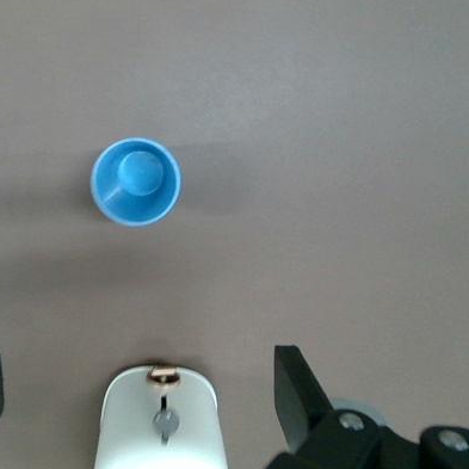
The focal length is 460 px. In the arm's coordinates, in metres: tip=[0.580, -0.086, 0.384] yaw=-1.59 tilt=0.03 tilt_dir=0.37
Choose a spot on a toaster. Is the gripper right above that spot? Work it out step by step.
Toaster: pixel (160, 425)
Going straight down, the gripper lands at: (158, 220)
Error right in the picture: about 0.000 m
Error up in the picture: about -0.189 m
Picture right, in the arm's axes = (cos(yaw), sin(yaw)) = (cos(-1.59), sin(-1.59)) = (-0.019, -1.000)
Picture up, in the arm's axes = (-sin(yaw), cos(yaw)) = (1.000, -0.019)
Move = error right * picture right + error up * picture up = 0.000 * (-0.019, -1.000) + (-0.189) * (1.000, -0.019) = (-0.189, 0.004) m
Goal = tip + move = (0.580, -0.086) + (-0.189, 0.004) = (0.391, -0.082) m
Length of the move = sqrt((-0.189)^2 + 0.004^2) = 0.189 m
Lined up (within 0.02 m)? 0.189 >= 0.02, so no
